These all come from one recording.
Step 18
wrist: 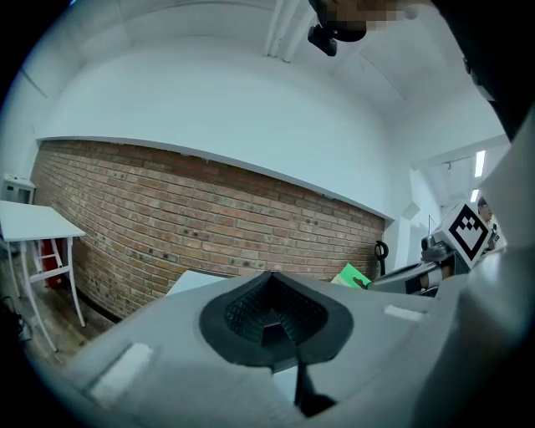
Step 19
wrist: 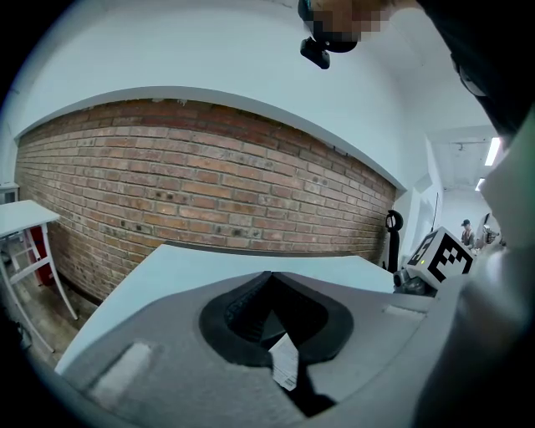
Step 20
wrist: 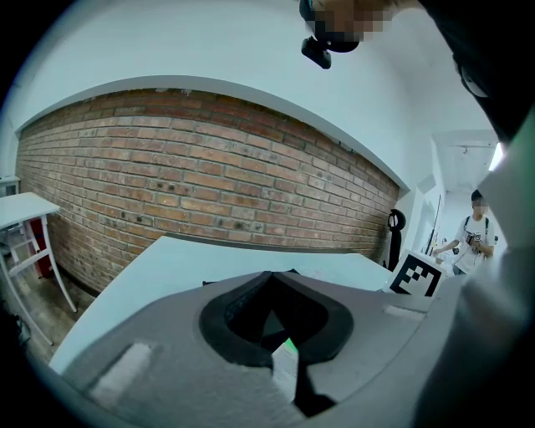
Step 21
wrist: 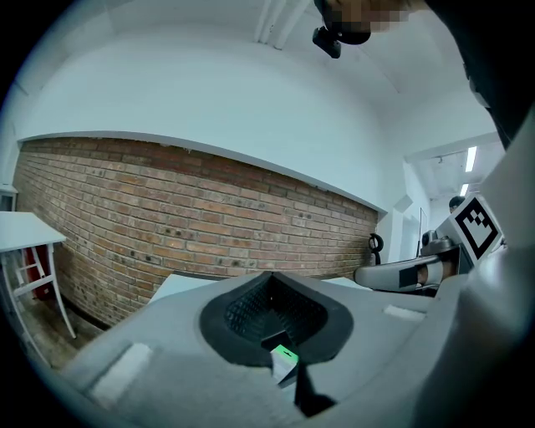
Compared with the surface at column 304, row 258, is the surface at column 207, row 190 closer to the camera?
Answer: yes
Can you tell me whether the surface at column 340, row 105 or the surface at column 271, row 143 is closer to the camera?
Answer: surface at column 271, row 143
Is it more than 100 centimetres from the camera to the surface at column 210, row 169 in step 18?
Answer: no
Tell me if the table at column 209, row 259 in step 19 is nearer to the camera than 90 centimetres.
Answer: yes
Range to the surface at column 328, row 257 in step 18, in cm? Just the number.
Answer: 91.7
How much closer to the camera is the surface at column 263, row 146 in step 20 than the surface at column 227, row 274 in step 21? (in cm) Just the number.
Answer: 10.2
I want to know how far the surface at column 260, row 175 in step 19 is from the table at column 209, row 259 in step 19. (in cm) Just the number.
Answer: 43.6
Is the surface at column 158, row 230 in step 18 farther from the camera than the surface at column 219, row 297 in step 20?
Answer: yes
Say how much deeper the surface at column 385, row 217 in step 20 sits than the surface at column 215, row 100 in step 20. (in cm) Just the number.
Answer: 50.4
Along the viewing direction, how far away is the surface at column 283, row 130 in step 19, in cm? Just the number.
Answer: 59.0
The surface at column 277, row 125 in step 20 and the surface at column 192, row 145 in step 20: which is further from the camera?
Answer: surface at column 277, row 125 in step 20
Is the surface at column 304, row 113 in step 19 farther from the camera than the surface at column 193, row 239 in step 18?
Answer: no
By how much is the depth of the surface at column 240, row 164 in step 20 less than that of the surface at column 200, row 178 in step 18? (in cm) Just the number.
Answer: 16.5
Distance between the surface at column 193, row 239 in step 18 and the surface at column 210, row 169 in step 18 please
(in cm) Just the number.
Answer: 43.5
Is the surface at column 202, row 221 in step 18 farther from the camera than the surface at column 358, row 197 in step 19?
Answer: no
